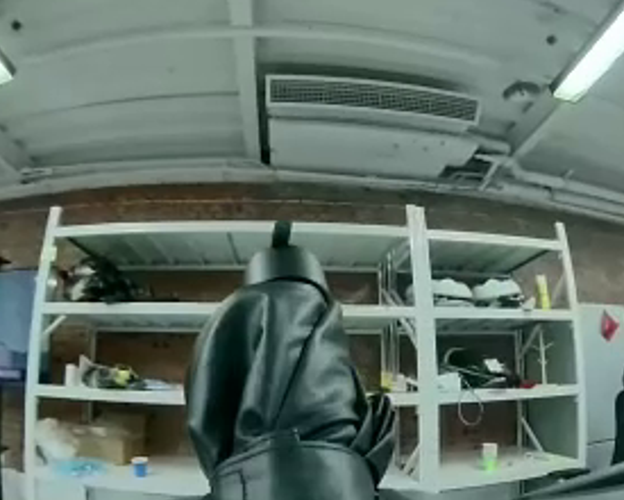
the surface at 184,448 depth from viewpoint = 1.80 m
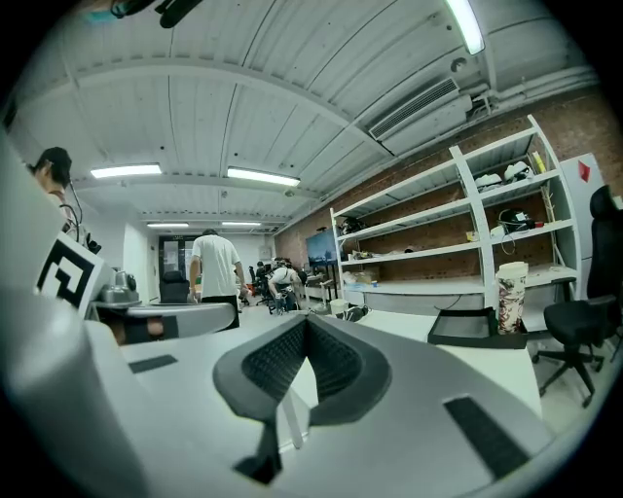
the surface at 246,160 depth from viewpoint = 2.15 m
